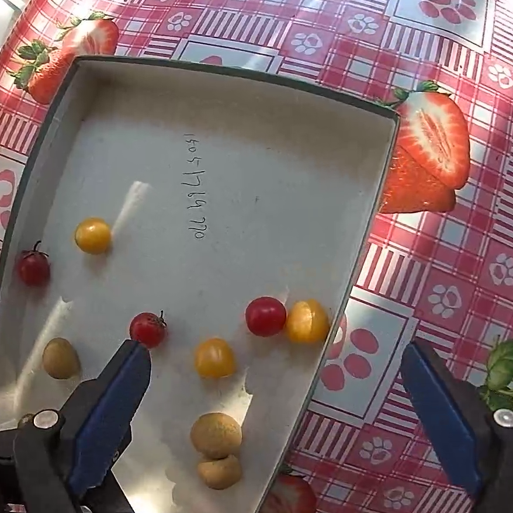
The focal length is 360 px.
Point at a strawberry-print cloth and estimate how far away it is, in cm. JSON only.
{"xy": [385, 14], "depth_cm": 19.7}
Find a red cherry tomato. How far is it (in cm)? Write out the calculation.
Location: (265, 315)
Opposite edges: (245, 316), (286, 316)
Span in pixels = 286 - 245 = 41 px
True span ≈ 2.1 cm
Distance from the camera = focal length * true span / span in pixels = 360 * 2.1 / 41 = 18.4 cm
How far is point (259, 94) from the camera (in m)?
0.187
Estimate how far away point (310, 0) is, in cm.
20.6
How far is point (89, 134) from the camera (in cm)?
21.9
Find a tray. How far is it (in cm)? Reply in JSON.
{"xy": [294, 156], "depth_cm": 19.3}
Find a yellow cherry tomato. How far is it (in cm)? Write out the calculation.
Location: (307, 320)
Opposite edges: (304, 300), (310, 343)
Span in pixels = sqrt((310 - 304)^2 + (343 - 300)^2) = 43 px
True span ≈ 2.1 cm
Distance from the camera = focal length * true span / span in pixels = 360 * 2.1 / 43 = 17.6 cm
